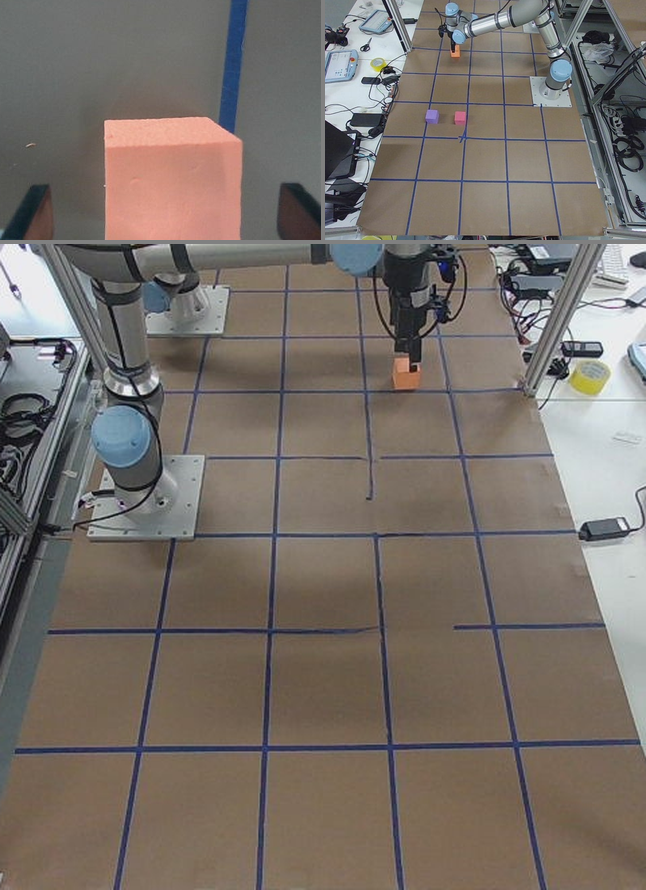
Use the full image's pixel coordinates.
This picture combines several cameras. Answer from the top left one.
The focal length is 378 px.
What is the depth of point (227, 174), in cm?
15.9
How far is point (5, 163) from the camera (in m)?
0.210
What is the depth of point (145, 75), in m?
0.210
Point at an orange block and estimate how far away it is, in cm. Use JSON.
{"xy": [172, 203], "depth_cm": 15.9}
